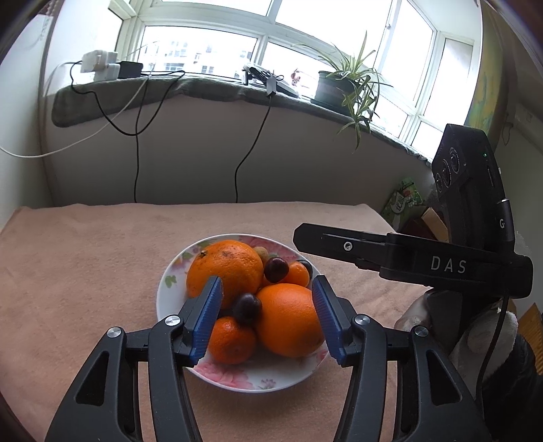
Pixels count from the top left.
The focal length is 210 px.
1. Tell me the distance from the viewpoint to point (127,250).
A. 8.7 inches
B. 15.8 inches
A. 8.7 inches
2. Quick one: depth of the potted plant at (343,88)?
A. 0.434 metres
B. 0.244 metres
A. 0.434 metres
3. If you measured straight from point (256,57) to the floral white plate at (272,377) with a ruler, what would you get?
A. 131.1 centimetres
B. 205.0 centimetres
A. 131.1 centimetres
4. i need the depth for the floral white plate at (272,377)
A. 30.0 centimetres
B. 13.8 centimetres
B. 13.8 centimetres
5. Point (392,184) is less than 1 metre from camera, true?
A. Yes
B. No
A. Yes
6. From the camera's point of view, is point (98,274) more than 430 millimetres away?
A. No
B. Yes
A. No
